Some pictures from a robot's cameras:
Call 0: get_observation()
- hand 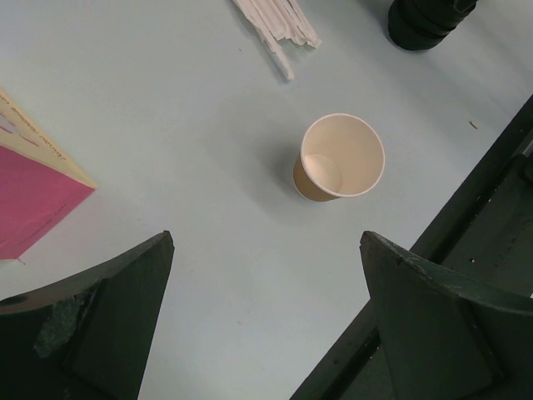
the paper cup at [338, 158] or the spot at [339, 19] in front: the paper cup at [338, 158]
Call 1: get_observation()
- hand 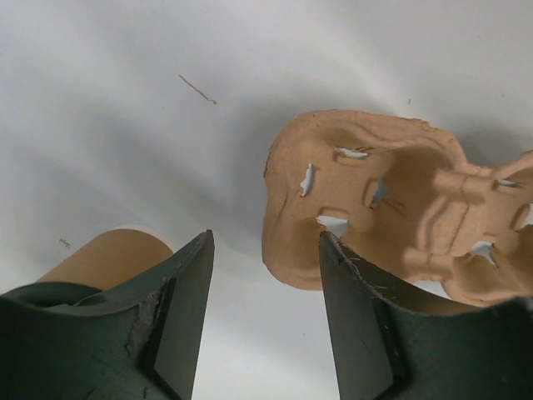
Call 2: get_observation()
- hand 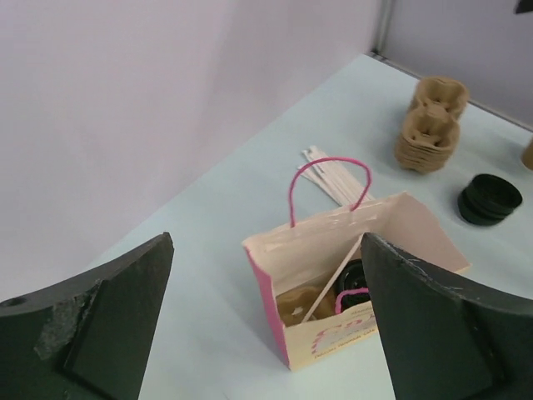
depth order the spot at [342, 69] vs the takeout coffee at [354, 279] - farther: the spot at [342, 69]
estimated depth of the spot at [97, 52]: 443 millimeters
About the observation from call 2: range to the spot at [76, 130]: 487 millimeters
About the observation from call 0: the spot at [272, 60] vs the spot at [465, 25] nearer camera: the spot at [272, 60]
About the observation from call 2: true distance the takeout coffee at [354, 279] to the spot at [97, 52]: 492 millimeters
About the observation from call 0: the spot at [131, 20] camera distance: 413 millimeters
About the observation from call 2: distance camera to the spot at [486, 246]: 620 millimeters
